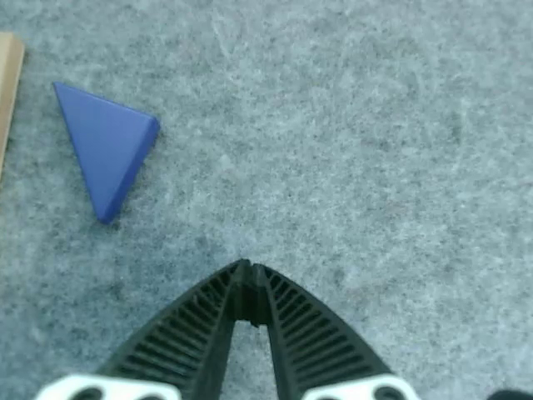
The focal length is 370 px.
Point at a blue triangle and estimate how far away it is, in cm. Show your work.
Position in the image: (113, 135)
Edges: (76, 154), (159, 126)
Apparent size = sqrt((159 - 76)^2 + (154 - 126)^2) = 88 px
Actual size: about 3.3 cm
Depth = focal length * actual size / apparent size = 370 * 3.3 / 88 = 13.9 cm
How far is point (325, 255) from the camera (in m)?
0.144
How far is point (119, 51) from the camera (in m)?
0.169
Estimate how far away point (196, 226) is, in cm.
14.8
